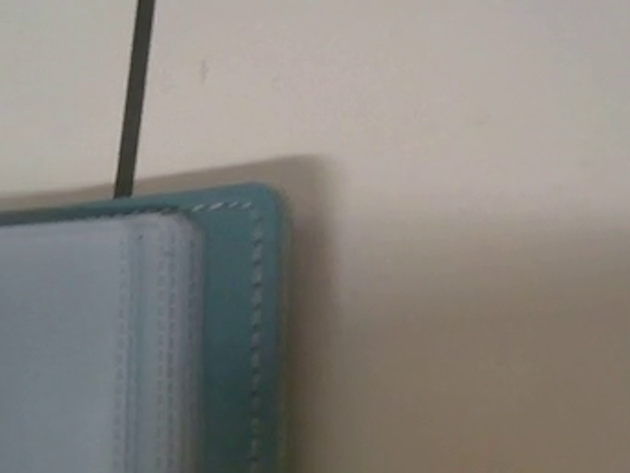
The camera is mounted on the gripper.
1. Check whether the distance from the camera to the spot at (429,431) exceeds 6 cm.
Yes.
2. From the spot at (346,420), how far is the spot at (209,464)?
Roughly 2.0 cm.
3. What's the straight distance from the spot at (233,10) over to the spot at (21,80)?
Roughly 4.5 cm.
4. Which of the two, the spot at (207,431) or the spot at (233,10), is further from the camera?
The spot at (233,10).
